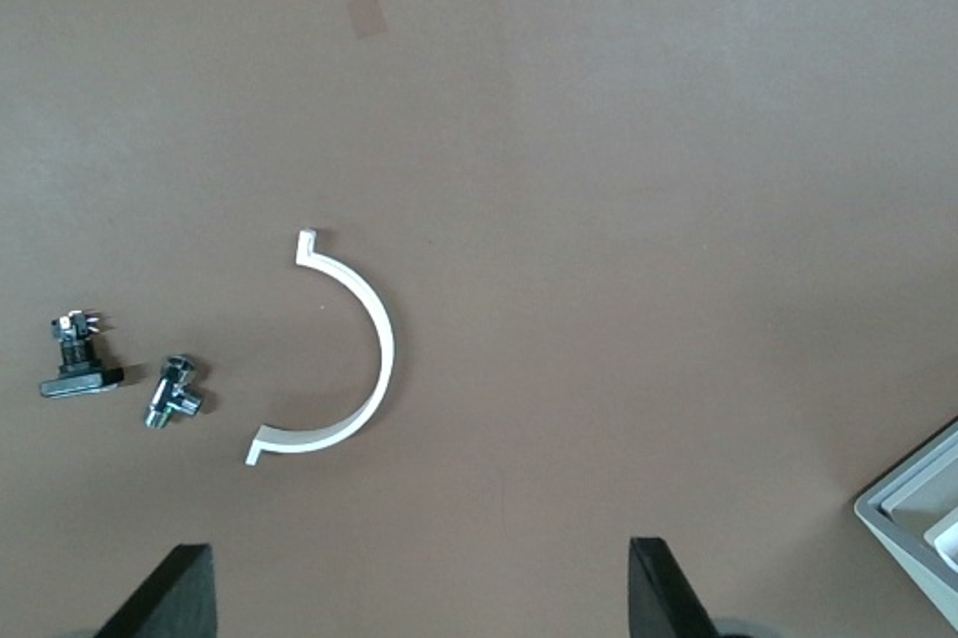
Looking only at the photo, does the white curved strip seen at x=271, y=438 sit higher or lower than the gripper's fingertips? The white curved strip seen at x=271, y=438 is higher in the photo.
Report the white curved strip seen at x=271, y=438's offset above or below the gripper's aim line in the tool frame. You'd move 9.1 centimetres down.
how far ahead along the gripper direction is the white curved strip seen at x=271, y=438 The white curved strip seen at x=271, y=438: 39.5 centimetres.
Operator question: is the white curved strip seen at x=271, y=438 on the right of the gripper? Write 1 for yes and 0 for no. 0
